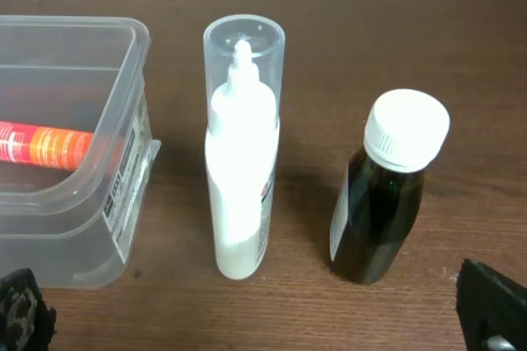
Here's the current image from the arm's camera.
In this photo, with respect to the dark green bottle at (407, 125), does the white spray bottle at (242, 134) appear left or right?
Left
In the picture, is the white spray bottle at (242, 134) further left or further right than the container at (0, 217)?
Right
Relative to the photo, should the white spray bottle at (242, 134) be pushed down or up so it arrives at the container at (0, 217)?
Down
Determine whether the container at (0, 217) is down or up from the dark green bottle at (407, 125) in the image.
Down
